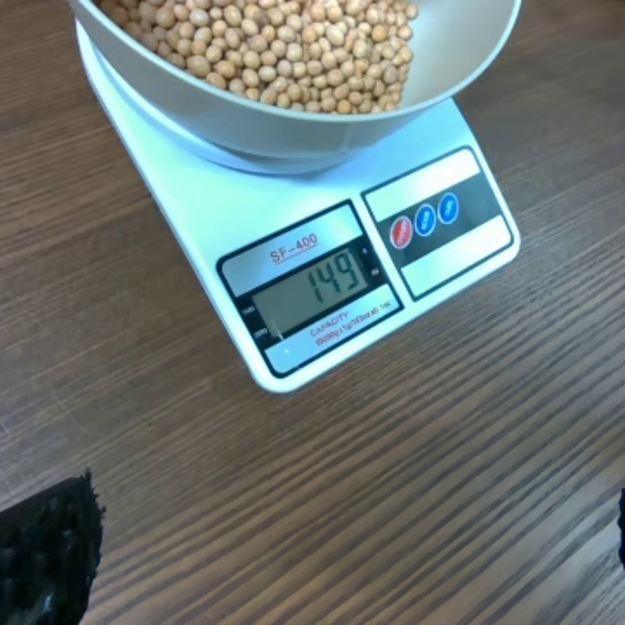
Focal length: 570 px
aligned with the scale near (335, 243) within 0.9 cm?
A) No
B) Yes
A

